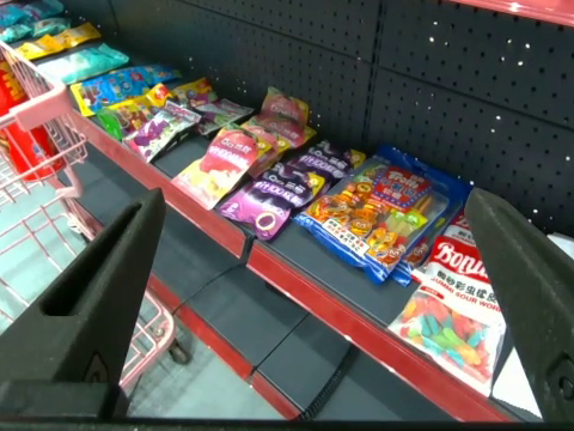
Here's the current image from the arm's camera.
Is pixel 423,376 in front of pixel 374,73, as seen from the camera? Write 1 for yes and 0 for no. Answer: 1
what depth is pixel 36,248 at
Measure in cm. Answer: 125.1 cm
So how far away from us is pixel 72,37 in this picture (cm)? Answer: 112.5 cm
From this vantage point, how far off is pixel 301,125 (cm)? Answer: 79.6 cm
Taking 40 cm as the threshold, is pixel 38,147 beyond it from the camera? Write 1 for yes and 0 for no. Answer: 1
